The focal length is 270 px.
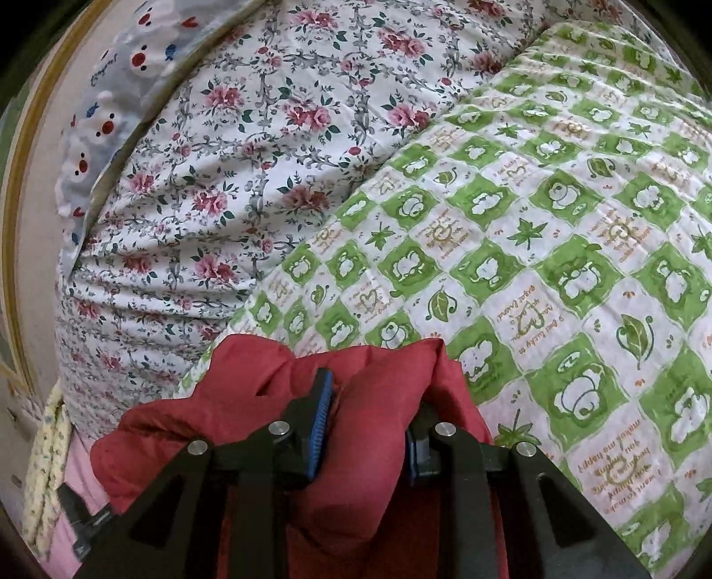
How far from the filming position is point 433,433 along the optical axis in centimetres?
7.9

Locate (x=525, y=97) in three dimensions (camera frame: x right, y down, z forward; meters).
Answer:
(0.166, -0.209, 0.177)

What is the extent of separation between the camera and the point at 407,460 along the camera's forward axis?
77mm

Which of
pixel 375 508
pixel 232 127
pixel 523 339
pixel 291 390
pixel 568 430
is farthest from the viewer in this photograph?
pixel 232 127

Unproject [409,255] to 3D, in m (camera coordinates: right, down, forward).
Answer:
(0.038, -0.038, 0.209)

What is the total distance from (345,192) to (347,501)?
282 mm

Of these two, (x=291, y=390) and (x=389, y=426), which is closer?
(x=389, y=426)

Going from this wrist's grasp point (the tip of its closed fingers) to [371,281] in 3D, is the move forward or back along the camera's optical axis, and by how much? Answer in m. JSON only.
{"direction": "forward", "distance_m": 0.099}

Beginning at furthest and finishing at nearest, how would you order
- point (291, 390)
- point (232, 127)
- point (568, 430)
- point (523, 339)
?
point (232, 127) > point (291, 390) > point (523, 339) > point (568, 430)

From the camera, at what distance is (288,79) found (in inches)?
8.62

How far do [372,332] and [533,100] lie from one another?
275 mm

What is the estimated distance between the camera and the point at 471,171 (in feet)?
0.638

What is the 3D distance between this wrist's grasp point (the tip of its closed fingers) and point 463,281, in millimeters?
93

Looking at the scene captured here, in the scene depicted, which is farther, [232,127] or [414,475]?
[232,127]

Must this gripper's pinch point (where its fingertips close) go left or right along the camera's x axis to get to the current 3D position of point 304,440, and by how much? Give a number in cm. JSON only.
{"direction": "left", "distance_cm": 1.8}

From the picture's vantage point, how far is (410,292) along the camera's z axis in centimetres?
19.9

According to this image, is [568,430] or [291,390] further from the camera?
[291,390]

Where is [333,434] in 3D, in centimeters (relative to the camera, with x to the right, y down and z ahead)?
(-0.9, 4.2, 8.2)

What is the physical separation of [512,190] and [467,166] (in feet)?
0.166

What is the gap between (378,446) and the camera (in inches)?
2.94

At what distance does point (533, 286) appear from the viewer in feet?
0.435

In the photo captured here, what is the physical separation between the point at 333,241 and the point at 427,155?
12.7cm

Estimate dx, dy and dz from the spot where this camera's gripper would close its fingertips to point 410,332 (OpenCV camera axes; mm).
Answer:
(32, -18, 56)

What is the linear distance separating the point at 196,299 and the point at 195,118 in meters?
0.235

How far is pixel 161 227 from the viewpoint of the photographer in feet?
0.848

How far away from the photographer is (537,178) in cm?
15.3

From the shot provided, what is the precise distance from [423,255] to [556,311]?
10.8cm
